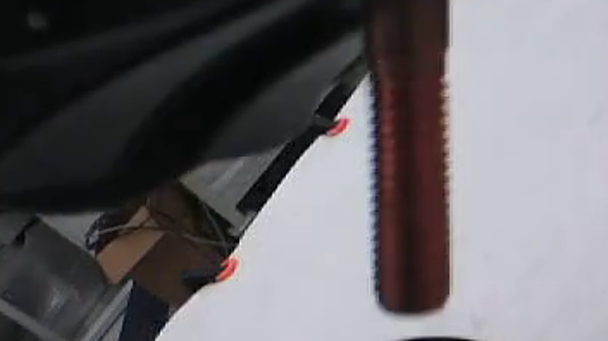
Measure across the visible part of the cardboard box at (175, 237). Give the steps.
True span ≈ 26.7 cm
Edges: (134, 282), (201, 210)
Apparent span = √((201 - 134)² + (282 - 210)²) = 98 px
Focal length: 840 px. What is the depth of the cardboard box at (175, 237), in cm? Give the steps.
Depth = focal length · true span / apparent span = 840 · 26.7 / 98 = 228.9 cm
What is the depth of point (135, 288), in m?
2.77
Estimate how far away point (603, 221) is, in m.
0.43
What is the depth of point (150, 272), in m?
2.33
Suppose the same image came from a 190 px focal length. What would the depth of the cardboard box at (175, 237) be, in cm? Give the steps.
Depth = focal length · true span / apparent span = 190 · 26.7 / 98 = 51.8 cm
